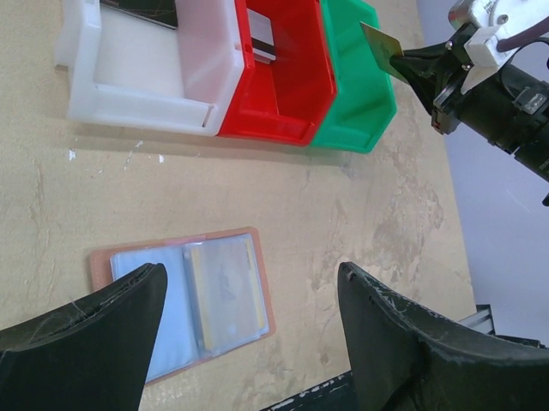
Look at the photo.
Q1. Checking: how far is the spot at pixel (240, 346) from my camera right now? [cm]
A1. 32.9 centimetres

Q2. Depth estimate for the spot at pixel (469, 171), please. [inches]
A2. 28.7 inches

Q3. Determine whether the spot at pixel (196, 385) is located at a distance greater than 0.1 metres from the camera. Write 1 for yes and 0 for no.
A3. 1

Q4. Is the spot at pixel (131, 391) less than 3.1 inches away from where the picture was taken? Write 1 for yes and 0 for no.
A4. 0

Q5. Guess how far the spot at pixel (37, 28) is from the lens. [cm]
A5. 26.8 centimetres

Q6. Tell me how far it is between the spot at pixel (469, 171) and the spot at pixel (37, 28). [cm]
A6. 72.9 centimetres

